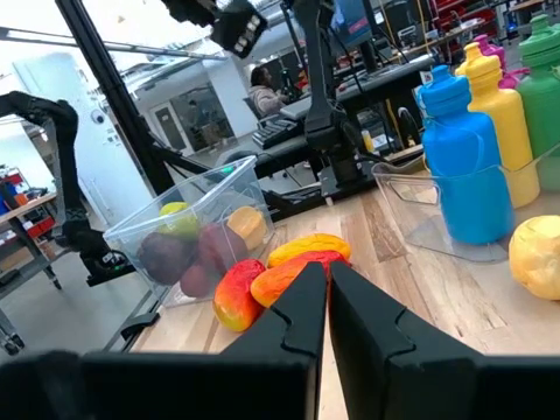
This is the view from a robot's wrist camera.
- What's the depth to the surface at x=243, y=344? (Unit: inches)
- 2.4 inches
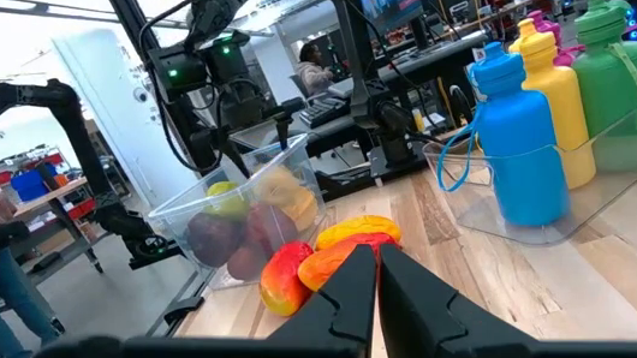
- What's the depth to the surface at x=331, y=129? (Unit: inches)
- 47.1 inches
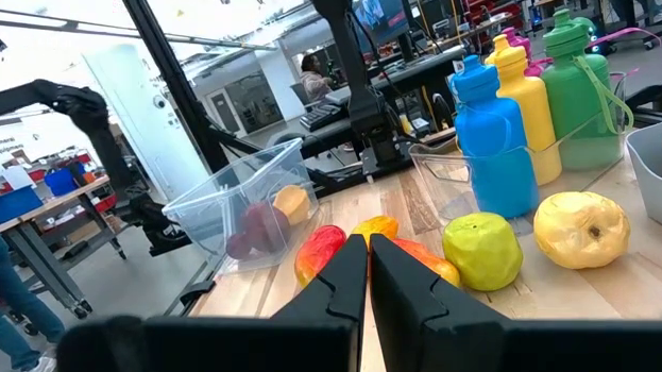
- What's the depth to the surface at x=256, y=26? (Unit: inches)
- 209.4 inches
